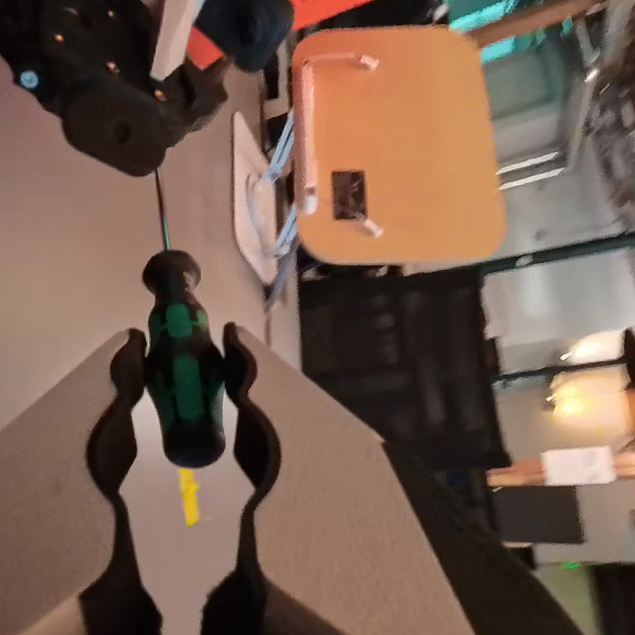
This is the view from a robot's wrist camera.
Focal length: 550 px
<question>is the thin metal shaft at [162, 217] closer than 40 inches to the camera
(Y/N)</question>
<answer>Y</answer>
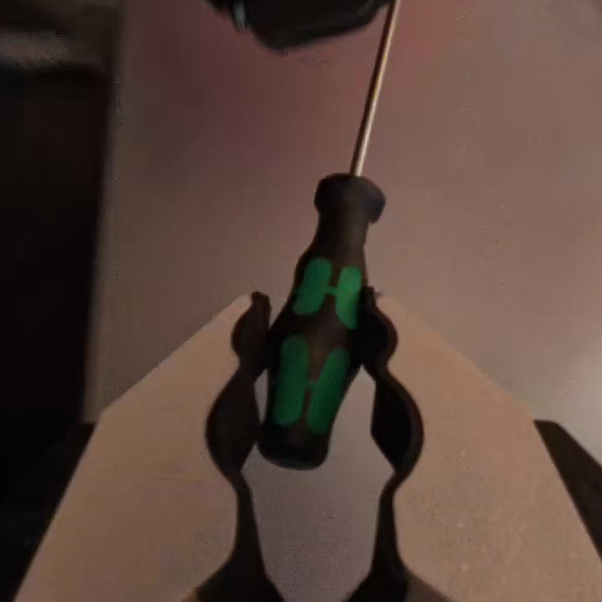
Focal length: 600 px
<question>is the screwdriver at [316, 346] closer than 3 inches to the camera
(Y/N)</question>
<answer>N</answer>
